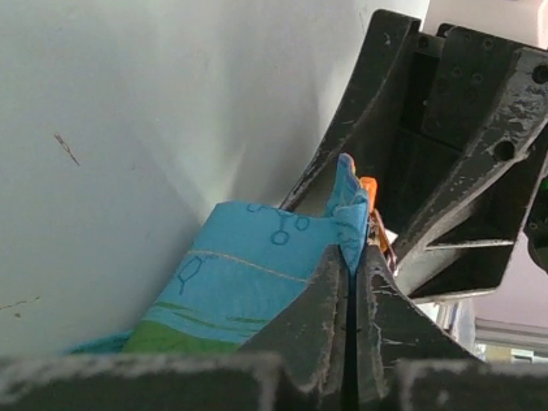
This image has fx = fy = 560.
**How far is the point at (x=517, y=189) from me, looking through this camera (inches)?**
8.5

**Work out which of the point at (x=421, y=168) and the jacket at (x=245, y=262) is closer to the camera.**
jacket at (x=245, y=262)

**For the log: distance between the jacket at (x=245, y=262) and the point at (x=99, y=57) (inches)?**
2.7

**How far is the point at (x=517, y=189) from the point at (x=398, y=9) (inches)?**
9.4

**Farther one, the point at (x=21, y=143) or the point at (x=93, y=250)?**
point at (x=93, y=250)

**The point at (x=99, y=57) and the point at (x=398, y=9): which of them is farther from the lens?**
point at (x=398, y=9)

